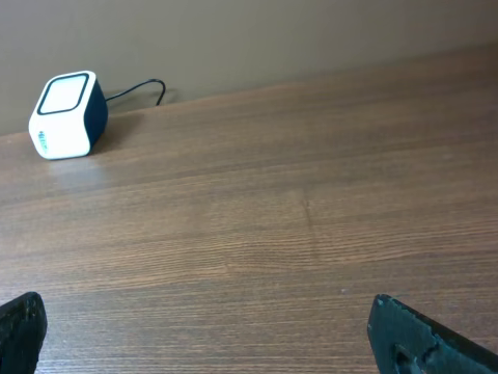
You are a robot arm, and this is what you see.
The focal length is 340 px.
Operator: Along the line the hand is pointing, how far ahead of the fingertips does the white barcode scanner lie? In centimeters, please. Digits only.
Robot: 39.1
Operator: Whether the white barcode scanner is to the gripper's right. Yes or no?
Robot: no
